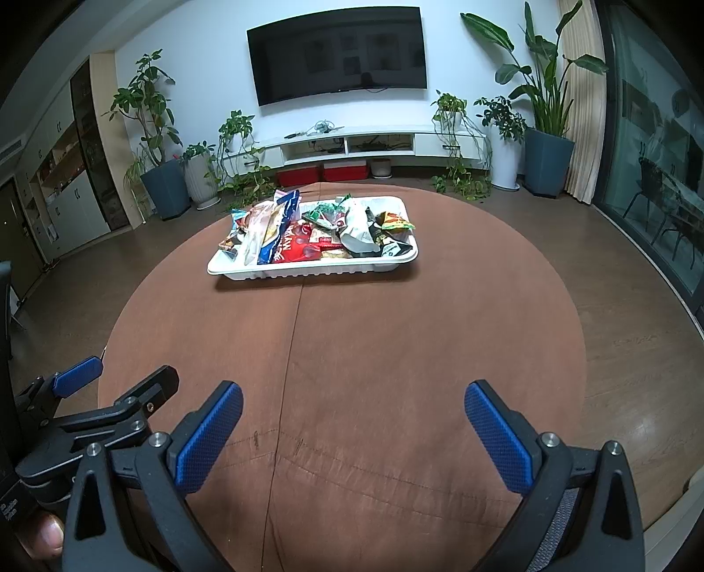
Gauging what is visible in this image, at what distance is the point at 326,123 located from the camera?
1921 millimetres

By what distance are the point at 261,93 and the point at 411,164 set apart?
1.487 m

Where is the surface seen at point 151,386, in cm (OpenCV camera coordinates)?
(-10.7, 4.4, 11.1)

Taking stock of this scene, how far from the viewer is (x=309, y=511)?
0.150 m

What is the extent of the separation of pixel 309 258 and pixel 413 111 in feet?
7.402

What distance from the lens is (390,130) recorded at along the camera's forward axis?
5.813 ft

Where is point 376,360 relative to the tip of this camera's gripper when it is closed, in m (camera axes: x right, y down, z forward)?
(0.023, 0.016, 0.119)

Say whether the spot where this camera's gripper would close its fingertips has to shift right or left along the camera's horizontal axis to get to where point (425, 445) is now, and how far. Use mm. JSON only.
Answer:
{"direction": "right", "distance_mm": 56}

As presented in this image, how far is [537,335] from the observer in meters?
0.241

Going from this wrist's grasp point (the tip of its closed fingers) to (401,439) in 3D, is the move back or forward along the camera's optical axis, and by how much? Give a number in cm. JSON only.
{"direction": "forward", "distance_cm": 5.9}

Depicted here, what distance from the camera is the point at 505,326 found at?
0.845 ft

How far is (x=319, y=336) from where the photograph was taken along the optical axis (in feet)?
0.909

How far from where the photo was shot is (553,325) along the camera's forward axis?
247 millimetres

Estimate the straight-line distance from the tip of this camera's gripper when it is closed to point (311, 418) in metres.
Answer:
0.106

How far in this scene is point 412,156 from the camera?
2015mm

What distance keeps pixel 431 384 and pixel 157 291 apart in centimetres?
44.7

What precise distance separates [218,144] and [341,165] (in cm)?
117.1

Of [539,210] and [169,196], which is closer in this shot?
[539,210]

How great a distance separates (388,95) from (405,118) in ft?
0.840

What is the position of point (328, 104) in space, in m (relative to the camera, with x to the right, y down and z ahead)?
(-0.192, -1.708, 1.843)

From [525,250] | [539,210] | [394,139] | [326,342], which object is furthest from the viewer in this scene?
[394,139]

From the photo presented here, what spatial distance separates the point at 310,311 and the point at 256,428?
146 mm

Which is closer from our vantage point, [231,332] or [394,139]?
[231,332]

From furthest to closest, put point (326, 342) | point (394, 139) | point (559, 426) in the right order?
point (394, 139) → point (326, 342) → point (559, 426)

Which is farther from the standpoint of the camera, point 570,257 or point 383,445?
point 570,257

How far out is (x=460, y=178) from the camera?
1.857m

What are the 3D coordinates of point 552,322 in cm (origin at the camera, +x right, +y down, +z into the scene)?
(23.5, 2.2, 25.0)
